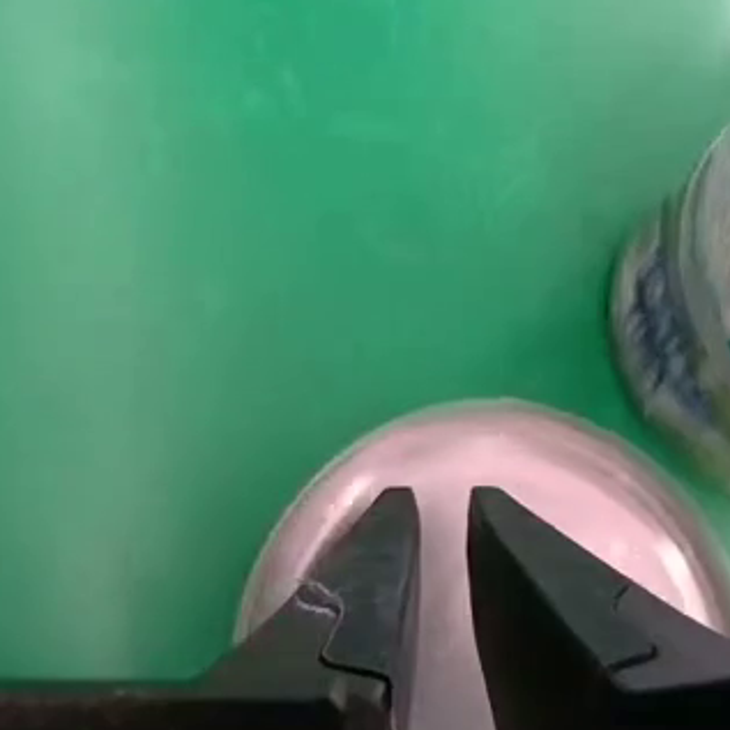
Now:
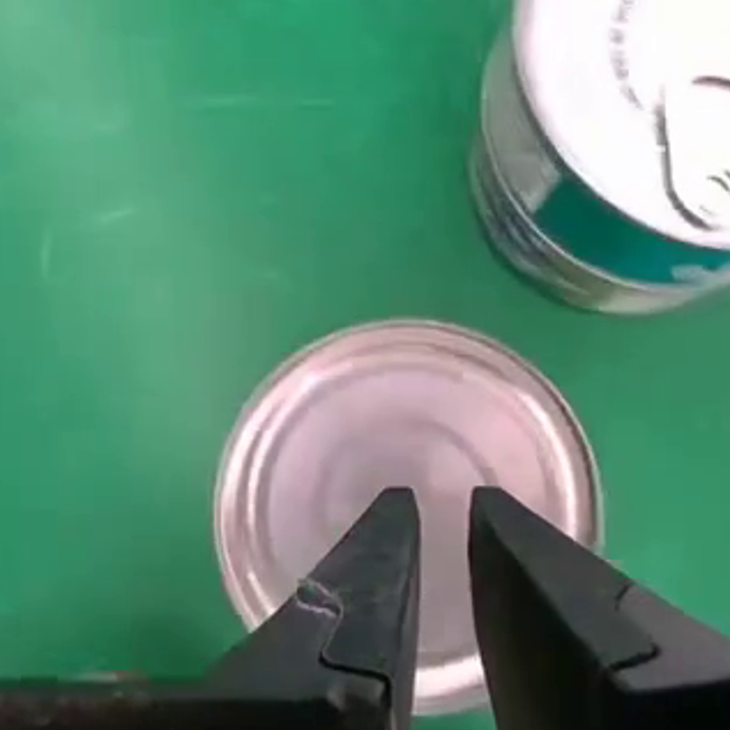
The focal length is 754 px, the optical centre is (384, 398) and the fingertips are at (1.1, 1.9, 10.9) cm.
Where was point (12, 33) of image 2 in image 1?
out of view
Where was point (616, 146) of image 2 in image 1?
out of view
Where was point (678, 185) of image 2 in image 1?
out of view
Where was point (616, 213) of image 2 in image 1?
out of view
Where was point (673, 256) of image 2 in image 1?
out of view
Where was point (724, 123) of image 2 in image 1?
out of view
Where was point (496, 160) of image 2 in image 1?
[692, 270]
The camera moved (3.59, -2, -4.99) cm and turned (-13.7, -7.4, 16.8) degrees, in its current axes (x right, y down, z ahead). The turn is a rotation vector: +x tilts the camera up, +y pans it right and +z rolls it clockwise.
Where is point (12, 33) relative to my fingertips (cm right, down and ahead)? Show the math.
Match in image 1: out of view, so can't triangulate
Estimated depth ≈ 20.5 cm
Right of the camera ≈ -10.3 cm
Down from the camera ≈ -10.0 cm
Offset = (right, down, depth) - fingertips = (-10.3, -10.0, 20.5) - (1.1, 1.9, 10.9) = (-11.4, -11.9, 9.6) cm
Between the fingers? no
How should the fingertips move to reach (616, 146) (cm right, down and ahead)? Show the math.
Match in image 1: out of view, so can't triangulate
Estimated depth ≈ 14.5 cm
Right of the camera = (x - centre x) · depth / focal length = (616 - 384) · 14.5 / 754 = 4.5 cm
Down from the camera = (y - centre y) · depth / focal length = (146 - 398) · 14.5 / 754 = -4.8 cm
Offset = (right, down, depth) - fingertips = (4.5, -4.8, 14.5) - (1.1, 1.9, 10.9) = (3.4, -6.7, 3.6) cm
Between the fingers? no
